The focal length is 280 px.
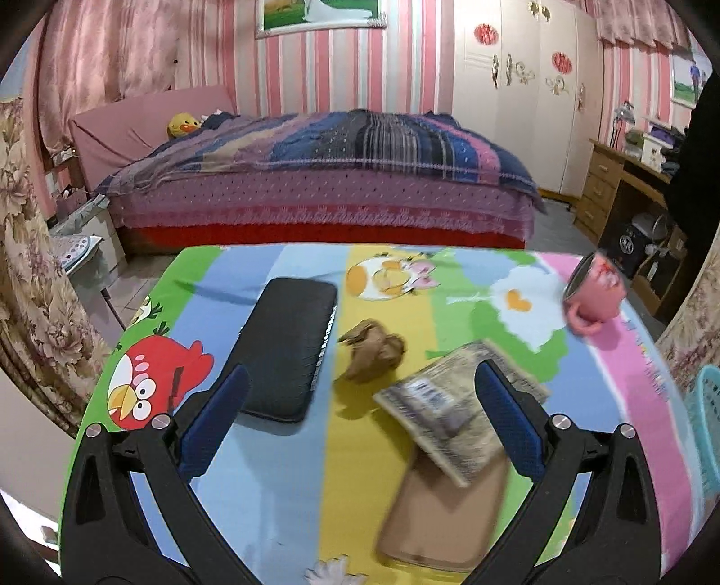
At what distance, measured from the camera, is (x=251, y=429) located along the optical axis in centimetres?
18.5

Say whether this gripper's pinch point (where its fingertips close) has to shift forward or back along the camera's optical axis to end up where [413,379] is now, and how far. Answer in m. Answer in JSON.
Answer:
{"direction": "forward", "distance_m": 0.078}

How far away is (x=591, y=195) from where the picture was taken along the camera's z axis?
58.15 inches

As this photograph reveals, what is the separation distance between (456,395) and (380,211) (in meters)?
0.875

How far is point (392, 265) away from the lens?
0.331m

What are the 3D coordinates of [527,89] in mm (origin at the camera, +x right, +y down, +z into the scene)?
(1402, -1653, 1575)

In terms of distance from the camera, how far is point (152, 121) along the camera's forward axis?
1.336 metres

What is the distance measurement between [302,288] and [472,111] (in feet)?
7.518

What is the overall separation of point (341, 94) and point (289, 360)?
2883mm

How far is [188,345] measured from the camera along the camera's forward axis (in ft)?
0.799

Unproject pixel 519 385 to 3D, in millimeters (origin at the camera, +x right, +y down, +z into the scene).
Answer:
(135, 84, 198)

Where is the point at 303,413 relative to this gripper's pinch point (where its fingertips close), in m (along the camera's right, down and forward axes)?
(-0.043, 0.062, 0.062)

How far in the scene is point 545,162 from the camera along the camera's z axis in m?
1.945

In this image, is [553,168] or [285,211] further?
[553,168]

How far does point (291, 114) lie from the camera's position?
2263 millimetres

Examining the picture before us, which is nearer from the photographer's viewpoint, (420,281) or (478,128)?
(420,281)

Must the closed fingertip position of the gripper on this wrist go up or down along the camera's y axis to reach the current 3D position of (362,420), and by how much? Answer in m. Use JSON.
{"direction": "down", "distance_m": 0.069}

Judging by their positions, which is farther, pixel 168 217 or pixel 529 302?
pixel 168 217

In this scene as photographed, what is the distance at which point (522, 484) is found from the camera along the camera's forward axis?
141mm

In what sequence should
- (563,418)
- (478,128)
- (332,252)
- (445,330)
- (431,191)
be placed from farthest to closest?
(478,128) > (431,191) > (332,252) > (445,330) > (563,418)

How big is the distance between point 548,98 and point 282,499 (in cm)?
283.4

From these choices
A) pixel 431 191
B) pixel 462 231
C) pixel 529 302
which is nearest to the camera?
pixel 529 302

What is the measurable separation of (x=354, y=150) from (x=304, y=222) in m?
0.329

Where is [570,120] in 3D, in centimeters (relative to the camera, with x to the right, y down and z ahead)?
(191.0, -149.9, 163.1)

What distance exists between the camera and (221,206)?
39.73 inches

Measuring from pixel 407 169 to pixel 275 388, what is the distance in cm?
86.7

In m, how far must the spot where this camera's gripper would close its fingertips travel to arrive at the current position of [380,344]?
0.075
